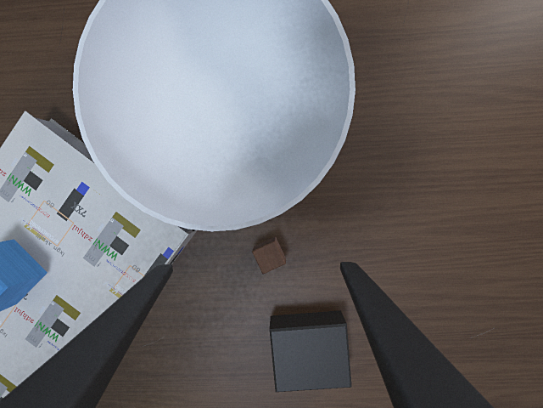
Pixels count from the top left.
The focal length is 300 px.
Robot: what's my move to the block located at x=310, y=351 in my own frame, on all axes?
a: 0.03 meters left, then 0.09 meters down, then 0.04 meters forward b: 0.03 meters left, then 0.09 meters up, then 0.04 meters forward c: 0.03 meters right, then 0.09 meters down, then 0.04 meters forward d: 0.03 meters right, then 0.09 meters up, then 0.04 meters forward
c

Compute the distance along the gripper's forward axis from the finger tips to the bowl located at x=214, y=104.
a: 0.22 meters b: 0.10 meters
b

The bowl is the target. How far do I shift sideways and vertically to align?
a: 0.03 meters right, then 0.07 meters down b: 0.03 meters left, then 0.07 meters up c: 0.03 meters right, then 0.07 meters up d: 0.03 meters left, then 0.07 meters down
b

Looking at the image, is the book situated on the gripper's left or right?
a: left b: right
a

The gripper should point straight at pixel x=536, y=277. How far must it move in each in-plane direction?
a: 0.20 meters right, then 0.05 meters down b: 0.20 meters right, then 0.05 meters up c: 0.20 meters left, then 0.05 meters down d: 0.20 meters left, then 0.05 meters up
a

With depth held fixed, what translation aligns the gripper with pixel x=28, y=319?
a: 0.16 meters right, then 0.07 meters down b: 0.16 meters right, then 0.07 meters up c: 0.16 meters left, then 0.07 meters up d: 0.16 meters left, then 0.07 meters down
d

